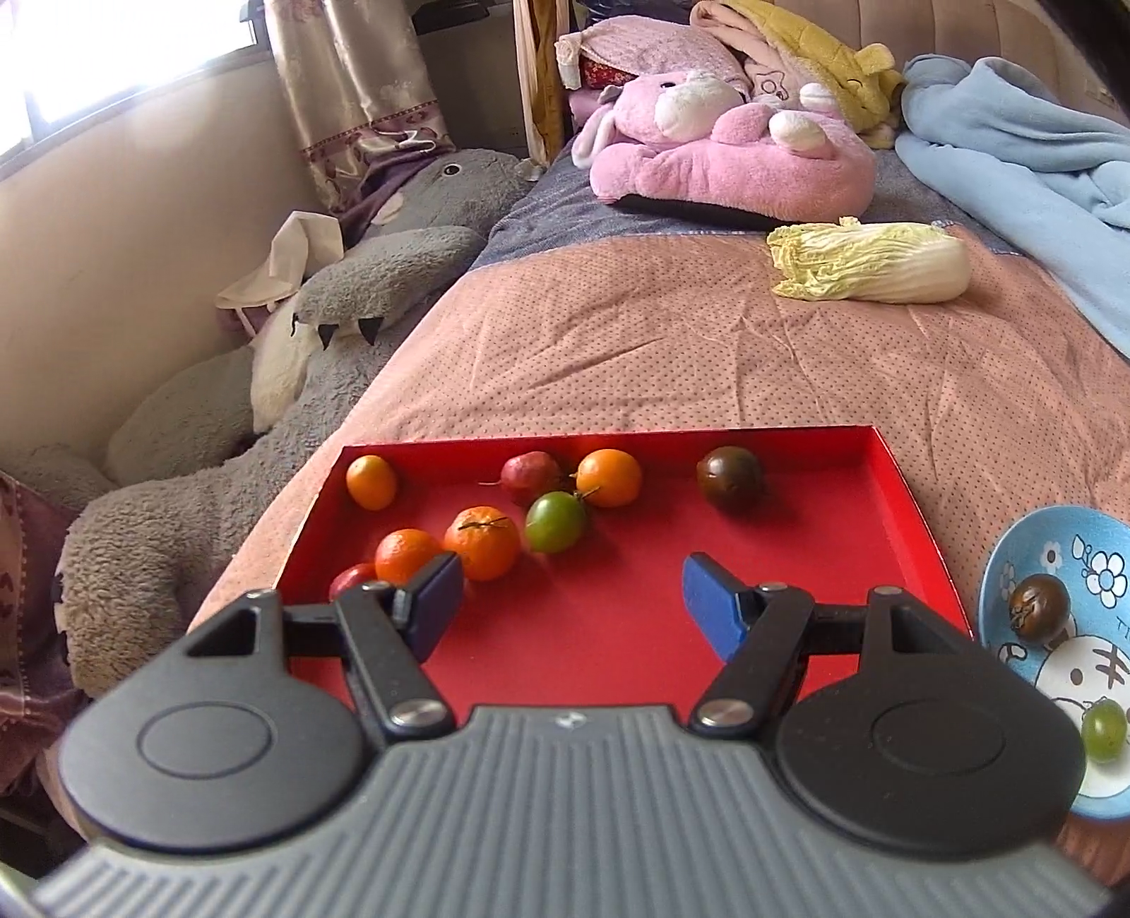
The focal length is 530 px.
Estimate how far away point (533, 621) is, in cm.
24.7
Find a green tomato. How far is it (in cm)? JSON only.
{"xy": [555, 521], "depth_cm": 26.4}
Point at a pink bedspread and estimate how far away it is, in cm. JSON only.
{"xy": [998, 400], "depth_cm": 31.2}
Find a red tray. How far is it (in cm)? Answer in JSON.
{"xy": [590, 623], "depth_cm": 24.5}
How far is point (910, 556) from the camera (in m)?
0.237
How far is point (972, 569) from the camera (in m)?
0.229
